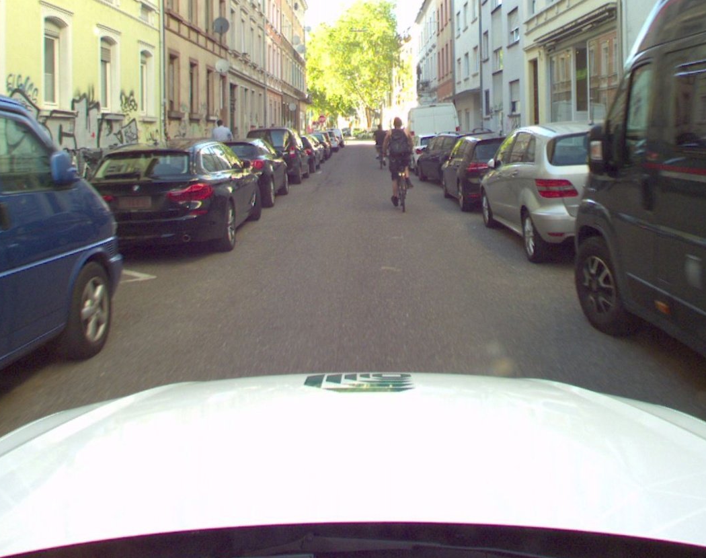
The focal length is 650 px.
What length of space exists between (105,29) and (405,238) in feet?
32.7

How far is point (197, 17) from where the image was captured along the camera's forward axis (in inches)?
895

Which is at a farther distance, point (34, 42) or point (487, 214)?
point (34, 42)

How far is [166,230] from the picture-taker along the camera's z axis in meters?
7.77

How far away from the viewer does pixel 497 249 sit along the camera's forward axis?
27.8 feet

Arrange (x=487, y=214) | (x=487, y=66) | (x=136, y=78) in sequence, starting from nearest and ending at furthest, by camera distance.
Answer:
(x=487, y=214), (x=136, y=78), (x=487, y=66)

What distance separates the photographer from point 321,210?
12.7 m

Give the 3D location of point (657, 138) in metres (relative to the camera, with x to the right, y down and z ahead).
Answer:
(1.76, -0.80, 3.69)

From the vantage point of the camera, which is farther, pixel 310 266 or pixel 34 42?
pixel 34 42

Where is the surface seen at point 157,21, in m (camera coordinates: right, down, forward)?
(-5.87, -7.50, 18.32)

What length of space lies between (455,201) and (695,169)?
35.6 feet

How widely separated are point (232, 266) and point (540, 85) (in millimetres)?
15799

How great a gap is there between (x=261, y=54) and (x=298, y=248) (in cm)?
3250

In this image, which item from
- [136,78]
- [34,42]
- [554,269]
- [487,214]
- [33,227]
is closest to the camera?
[33,227]

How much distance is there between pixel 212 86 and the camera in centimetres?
2569

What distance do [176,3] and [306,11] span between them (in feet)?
163

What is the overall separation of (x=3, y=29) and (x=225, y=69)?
1594 centimetres

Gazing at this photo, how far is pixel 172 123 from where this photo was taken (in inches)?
802

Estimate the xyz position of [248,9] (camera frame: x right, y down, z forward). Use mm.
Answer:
(-5719, -14333, 33181)

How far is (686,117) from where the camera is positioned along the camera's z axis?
11.5 feet

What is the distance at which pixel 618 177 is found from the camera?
4.44 metres

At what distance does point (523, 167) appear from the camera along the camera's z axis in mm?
7773

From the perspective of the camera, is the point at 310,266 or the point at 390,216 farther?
the point at 390,216
